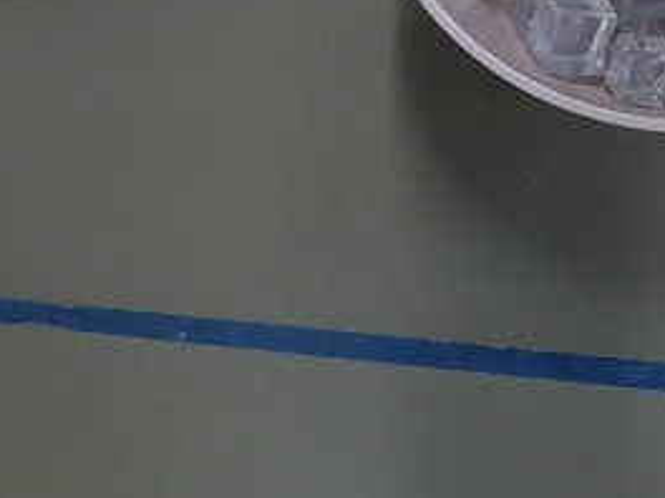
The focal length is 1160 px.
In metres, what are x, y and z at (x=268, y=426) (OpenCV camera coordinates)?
(-0.022, 0.064, 0.445)

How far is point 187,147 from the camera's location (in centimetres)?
45.7

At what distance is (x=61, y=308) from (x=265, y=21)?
0.134m

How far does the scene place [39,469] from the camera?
18.52 inches

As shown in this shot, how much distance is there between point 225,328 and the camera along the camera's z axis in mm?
451

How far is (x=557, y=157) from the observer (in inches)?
16.39

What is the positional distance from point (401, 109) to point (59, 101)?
136 mm

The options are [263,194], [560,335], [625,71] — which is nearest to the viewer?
[625,71]

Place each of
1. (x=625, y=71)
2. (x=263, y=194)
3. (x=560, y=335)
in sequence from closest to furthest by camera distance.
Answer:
(x=625, y=71)
(x=560, y=335)
(x=263, y=194)

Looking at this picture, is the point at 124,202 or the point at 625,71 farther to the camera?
the point at 124,202

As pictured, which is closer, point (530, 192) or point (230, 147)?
point (530, 192)

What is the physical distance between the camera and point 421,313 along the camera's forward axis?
42.9 cm

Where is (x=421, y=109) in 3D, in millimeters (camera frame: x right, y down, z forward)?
(33, -52, 431)

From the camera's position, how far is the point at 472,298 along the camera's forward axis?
1.391 ft

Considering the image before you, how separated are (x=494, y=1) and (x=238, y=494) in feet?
0.669

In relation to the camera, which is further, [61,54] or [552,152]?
[61,54]

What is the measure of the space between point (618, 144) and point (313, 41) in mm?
122

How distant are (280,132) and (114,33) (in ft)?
0.258

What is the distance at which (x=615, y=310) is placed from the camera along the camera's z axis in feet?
1.342

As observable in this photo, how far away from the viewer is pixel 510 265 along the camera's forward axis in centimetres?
42.0

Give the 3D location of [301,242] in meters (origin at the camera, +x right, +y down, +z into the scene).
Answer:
(-0.011, -0.003, 0.443)

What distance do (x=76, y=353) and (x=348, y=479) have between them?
11.5 cm

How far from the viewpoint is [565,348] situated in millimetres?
414
